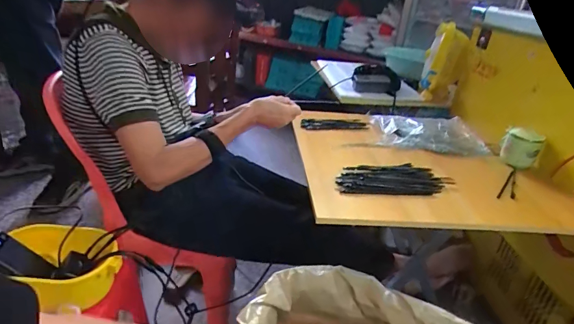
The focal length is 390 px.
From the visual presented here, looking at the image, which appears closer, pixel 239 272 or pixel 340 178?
pixel 340 178

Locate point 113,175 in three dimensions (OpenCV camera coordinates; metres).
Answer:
(-0.462, 0.036, 1.044)

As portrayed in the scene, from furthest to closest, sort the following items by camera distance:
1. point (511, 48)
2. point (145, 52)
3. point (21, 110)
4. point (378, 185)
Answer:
point (21, 110) > point (511, 48) > point (145, 52) > point (378, 185)

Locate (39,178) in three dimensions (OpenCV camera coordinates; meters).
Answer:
(-1.586, 0.106, 2.505)

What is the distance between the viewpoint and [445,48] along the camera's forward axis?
1.572 m

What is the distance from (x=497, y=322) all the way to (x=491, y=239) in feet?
1.021

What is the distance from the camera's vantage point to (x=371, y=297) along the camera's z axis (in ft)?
2.439

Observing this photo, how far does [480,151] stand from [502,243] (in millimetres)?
374

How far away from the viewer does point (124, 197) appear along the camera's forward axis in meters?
1.090

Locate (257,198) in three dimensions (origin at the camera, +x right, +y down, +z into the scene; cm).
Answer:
(-9.1, 11.1, 121.1)

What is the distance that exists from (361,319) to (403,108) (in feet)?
3.931

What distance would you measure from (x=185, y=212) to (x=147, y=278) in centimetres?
28.4

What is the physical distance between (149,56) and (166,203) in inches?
16.67

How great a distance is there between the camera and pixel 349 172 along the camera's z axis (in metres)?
0.927

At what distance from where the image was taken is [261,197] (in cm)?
120.5

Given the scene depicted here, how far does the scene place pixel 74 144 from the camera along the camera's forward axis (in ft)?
2.731

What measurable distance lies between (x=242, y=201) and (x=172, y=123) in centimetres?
31.4

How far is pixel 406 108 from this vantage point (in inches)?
71.76

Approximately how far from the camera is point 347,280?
2.533 feet

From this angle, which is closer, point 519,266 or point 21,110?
point 519,266

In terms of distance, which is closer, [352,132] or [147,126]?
[147,126]

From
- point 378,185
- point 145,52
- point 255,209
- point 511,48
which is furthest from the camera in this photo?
point 511,48

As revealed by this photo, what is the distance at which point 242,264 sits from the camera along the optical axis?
1.615m
